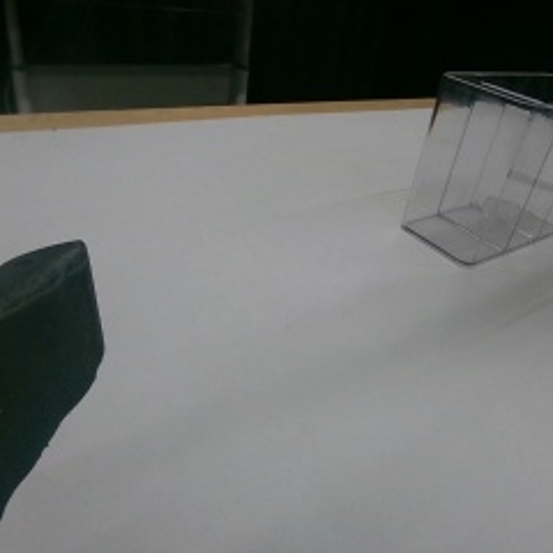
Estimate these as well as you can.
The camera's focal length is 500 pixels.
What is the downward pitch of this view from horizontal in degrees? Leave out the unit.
34
